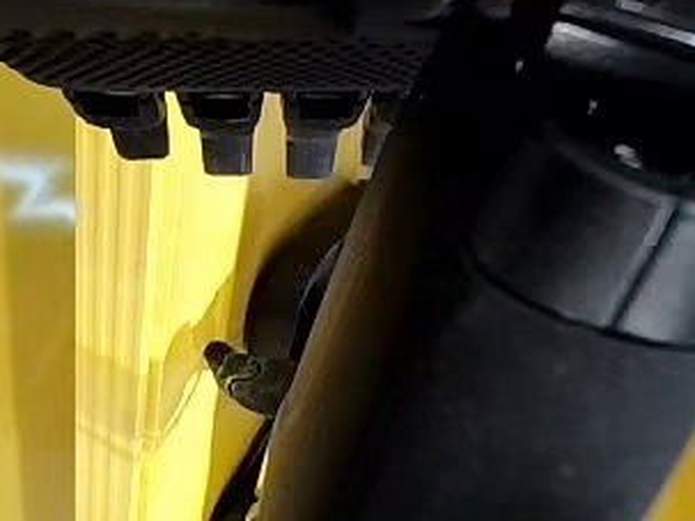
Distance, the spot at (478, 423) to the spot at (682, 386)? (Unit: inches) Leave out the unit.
0.8
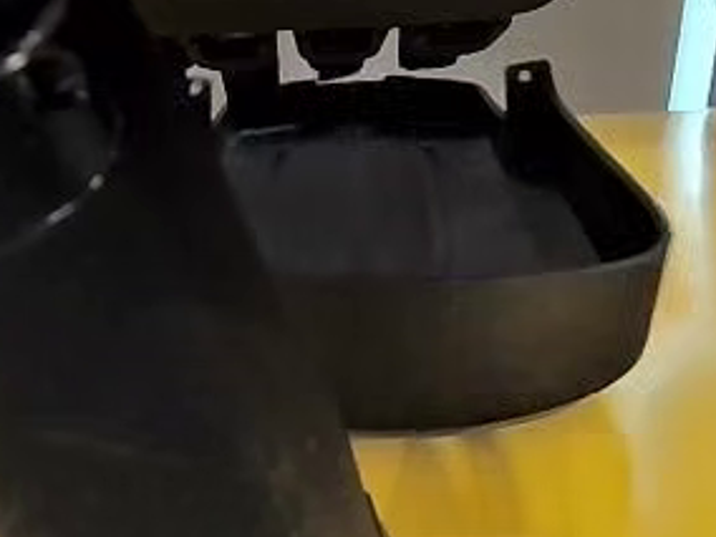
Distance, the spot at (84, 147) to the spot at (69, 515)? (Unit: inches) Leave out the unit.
1.1
